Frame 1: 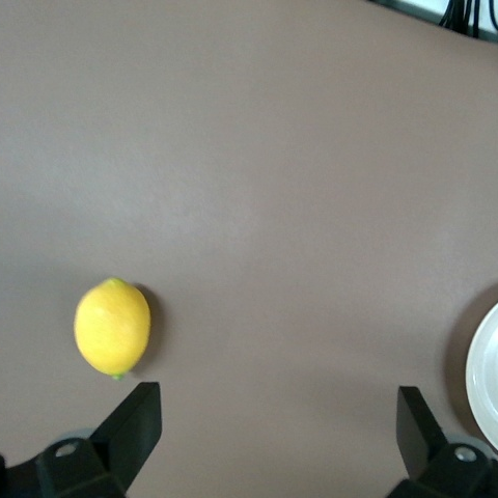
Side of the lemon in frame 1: left.
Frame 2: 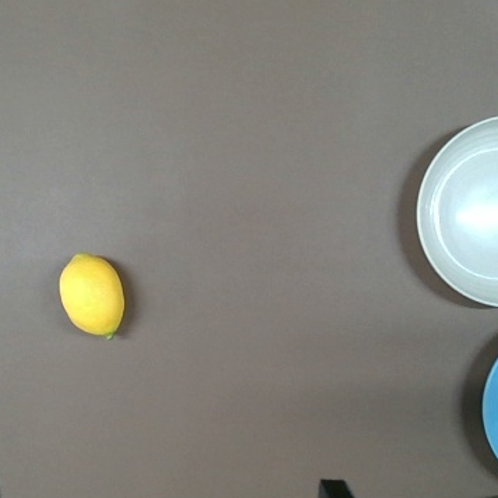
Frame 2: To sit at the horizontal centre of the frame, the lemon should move right.
